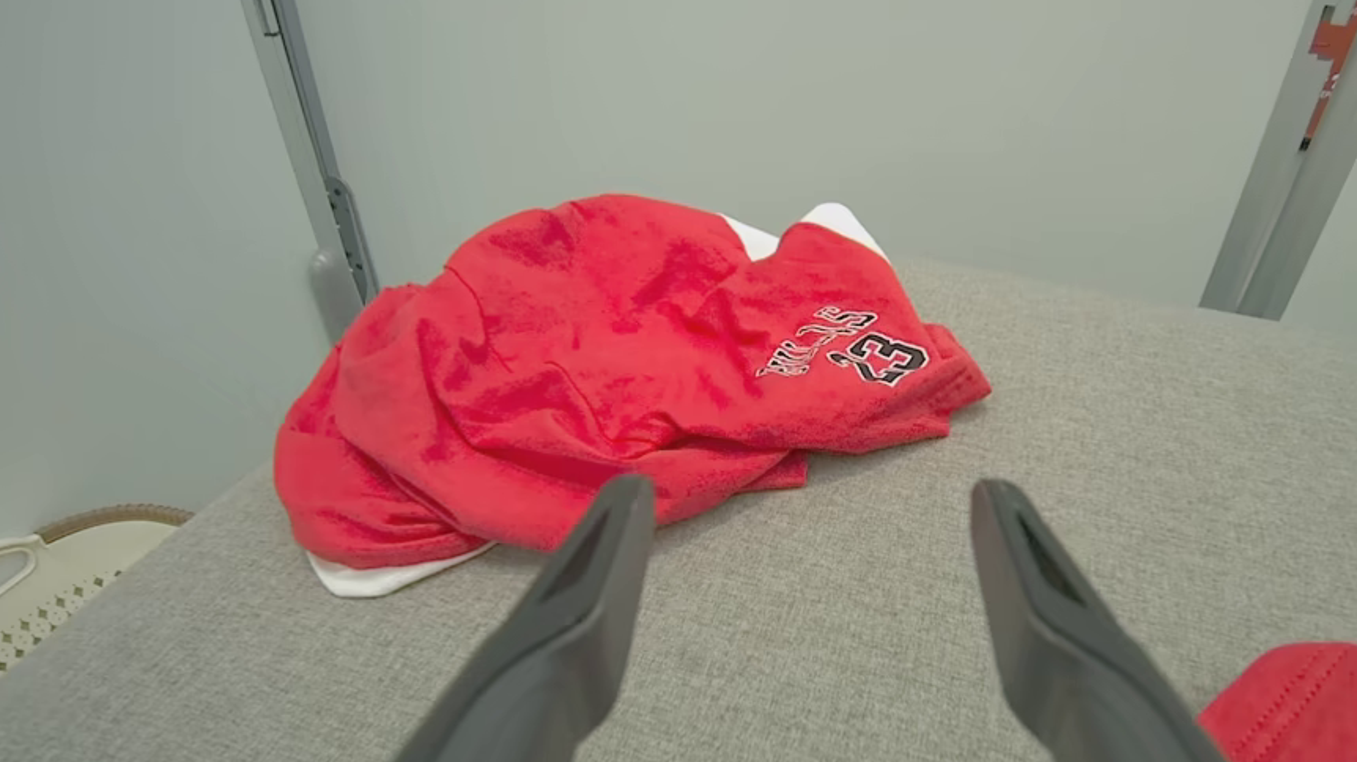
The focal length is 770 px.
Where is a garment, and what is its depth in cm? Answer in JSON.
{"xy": [658, 342], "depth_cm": 32.1}
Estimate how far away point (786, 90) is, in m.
0.699
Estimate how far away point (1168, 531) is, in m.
0.259
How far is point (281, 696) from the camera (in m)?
0.209
